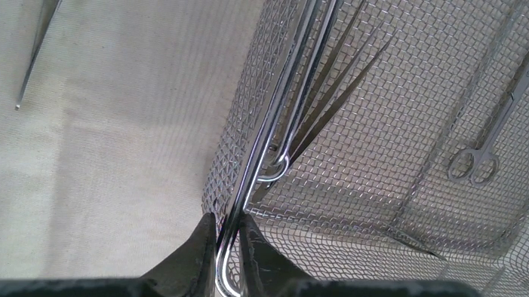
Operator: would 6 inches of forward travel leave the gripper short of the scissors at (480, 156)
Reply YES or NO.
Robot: NO
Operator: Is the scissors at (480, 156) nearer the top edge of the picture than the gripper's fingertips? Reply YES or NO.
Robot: YES
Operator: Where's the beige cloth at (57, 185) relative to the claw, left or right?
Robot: left
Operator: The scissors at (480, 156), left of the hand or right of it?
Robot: right
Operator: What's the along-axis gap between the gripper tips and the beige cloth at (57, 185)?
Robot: 1.2 inches
